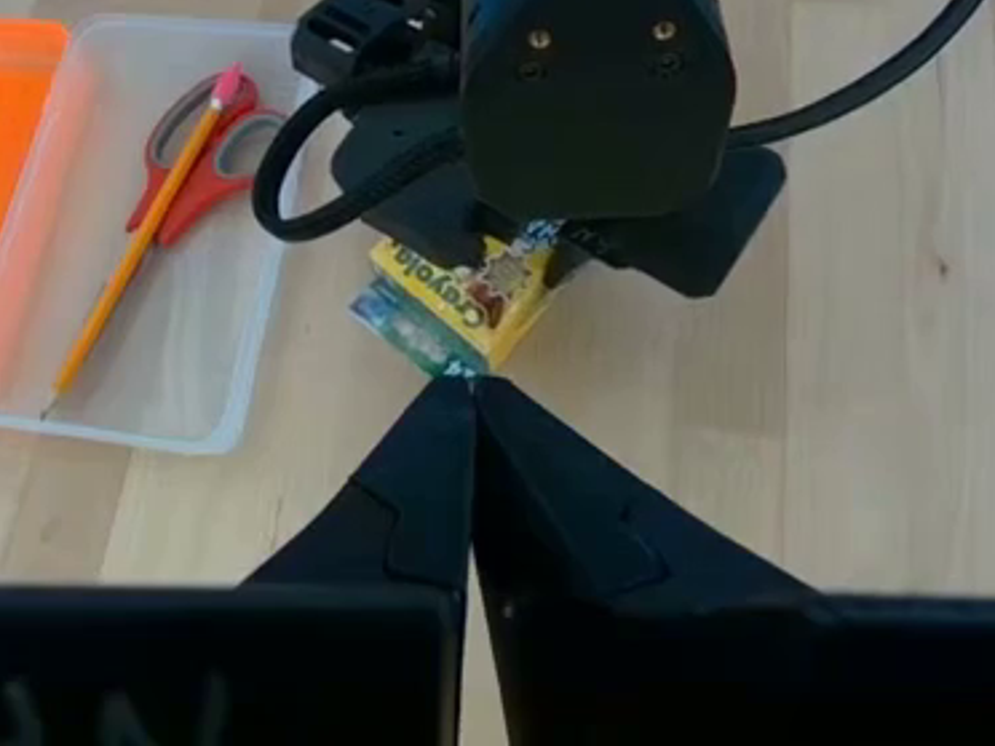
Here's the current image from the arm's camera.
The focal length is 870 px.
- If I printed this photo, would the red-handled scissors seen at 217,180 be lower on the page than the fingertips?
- No.
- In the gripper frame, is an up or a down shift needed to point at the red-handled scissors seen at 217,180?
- Down.
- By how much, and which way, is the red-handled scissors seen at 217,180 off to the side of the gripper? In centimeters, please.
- Left 9.8 centimeters.
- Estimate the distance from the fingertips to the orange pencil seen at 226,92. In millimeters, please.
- About 373 millimeters.
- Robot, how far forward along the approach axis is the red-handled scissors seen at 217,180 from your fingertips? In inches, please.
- About 12.9 inches.
